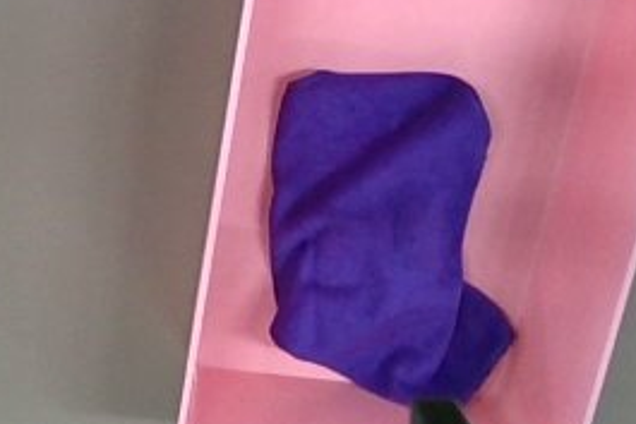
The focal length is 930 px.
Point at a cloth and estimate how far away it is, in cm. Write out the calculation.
Pixel: (378, 219)
Edges: (269, 241), (463, 235)
Size in pixels = sqrt((463 - 269)^2 + (241 - 235)^2) = 194 px
Physical size: about 12.4 cm
Depth = focal length * physical size / size in pixels = 930 * 12.4 / 194 = 59.4 cm
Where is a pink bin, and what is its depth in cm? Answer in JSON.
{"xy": [613, 195], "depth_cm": 53.9}
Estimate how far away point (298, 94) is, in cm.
57.9
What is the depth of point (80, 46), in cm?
57.4
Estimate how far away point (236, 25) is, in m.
0.576
